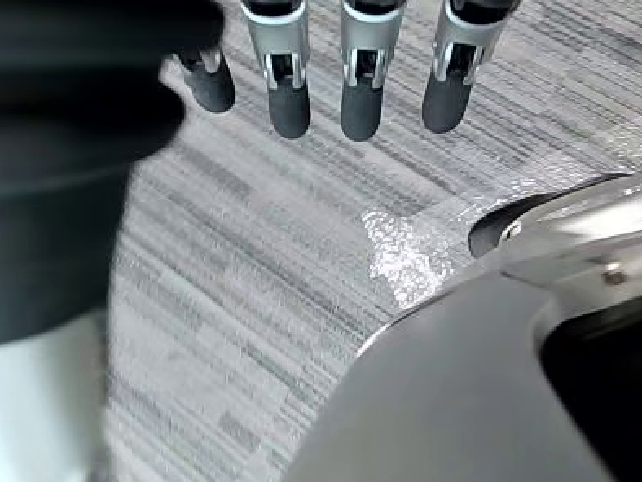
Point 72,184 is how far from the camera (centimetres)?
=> 6.1 centimetres.
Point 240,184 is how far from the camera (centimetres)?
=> 69.6 centimetres.
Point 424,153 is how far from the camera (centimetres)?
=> 61.3 centimetres.
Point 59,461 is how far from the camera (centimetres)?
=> 10.2 centimetres.
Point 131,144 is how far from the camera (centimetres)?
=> 6.2 centimetres.
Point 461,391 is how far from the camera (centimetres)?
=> 12.5 centimetres.
